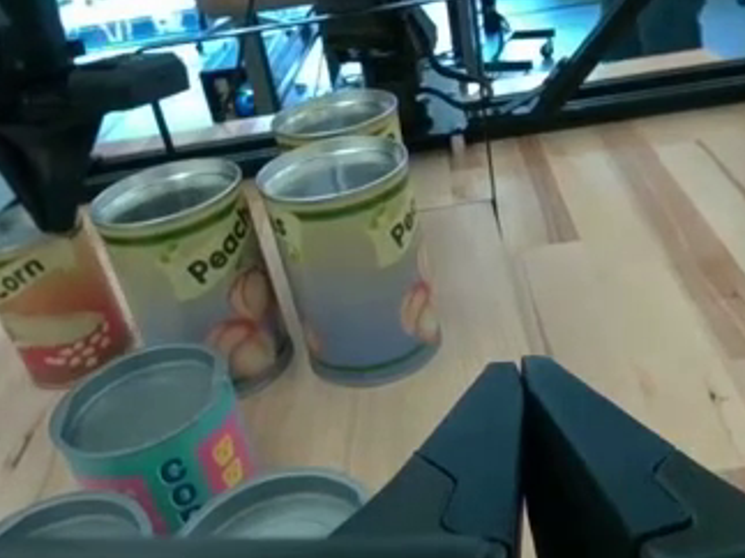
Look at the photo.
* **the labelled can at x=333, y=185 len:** 11.6 cm
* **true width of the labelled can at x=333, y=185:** 6.1 cm
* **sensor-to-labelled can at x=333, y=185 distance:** 32.7 cm
